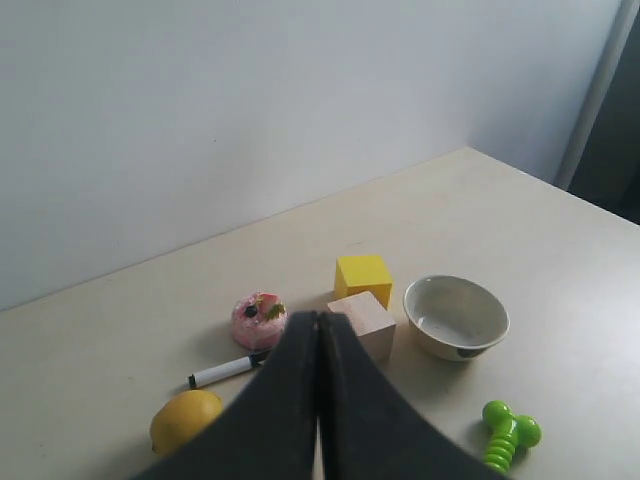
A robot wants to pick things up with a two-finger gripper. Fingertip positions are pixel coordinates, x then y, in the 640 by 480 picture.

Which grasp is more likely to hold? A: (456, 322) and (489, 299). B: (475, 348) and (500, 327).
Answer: A

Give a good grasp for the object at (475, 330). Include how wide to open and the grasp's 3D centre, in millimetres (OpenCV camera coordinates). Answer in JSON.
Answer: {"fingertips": [[457, 329], [515, 365]], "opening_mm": 76, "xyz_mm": [200, 154, 591]}

